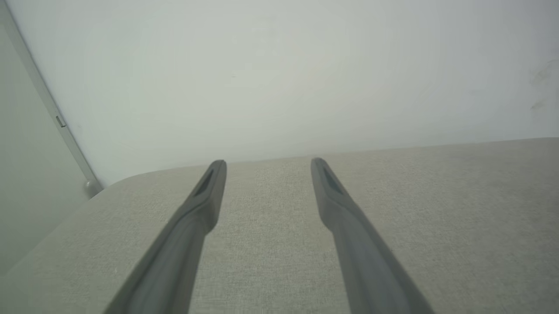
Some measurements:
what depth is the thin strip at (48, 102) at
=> about 58.4 cm
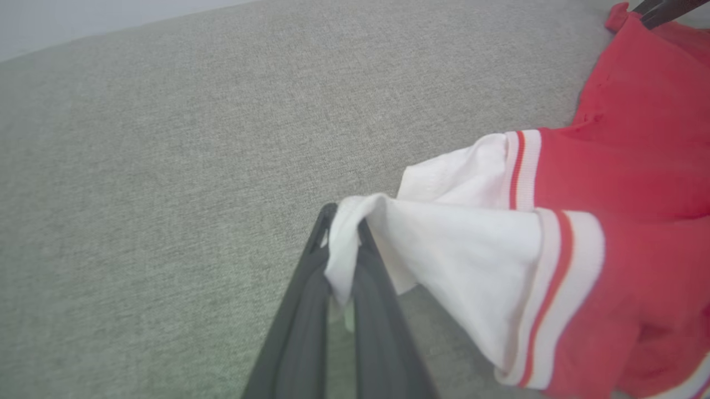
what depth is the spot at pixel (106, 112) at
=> about 17.9 cm
